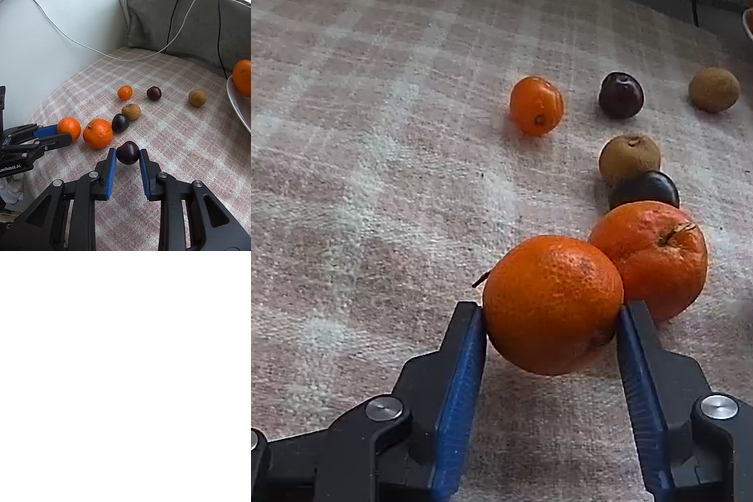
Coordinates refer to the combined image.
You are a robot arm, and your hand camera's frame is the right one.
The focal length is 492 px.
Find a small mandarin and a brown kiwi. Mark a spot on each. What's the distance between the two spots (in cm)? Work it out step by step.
Small mandarin: pixel (537, 106), depth ≈ 20.4 cm
Brown kiwi: pixel (628, 158), depth ≈ 19.3 cm
Gap in the image plane ≈ 4.3 cm
Depth gap = 20.4 - 19.3 = 1.1 cm
Total distance = sqrt(gap in the image plane^2 + depth gap^2) = sqrt(4.3^2 + 1.1^2) = 4.4 cm
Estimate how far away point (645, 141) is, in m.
0.200
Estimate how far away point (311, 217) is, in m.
0.145
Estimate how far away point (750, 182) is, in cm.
24.4
